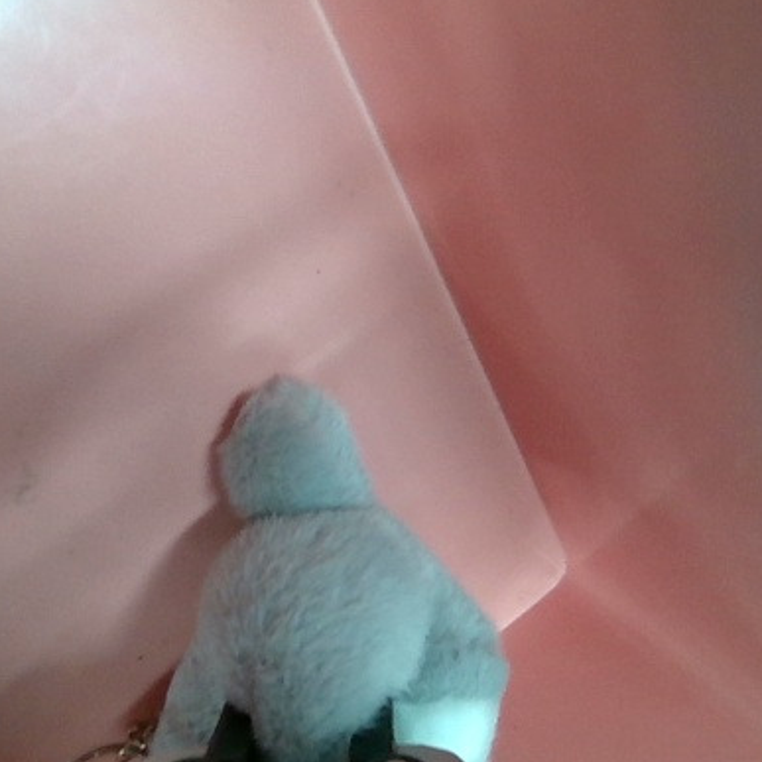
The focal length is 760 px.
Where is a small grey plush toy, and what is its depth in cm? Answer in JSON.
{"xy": [331, 617], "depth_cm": 13.9}
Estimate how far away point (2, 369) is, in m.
0.15
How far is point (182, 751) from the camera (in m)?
0.15
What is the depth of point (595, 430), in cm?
17.1
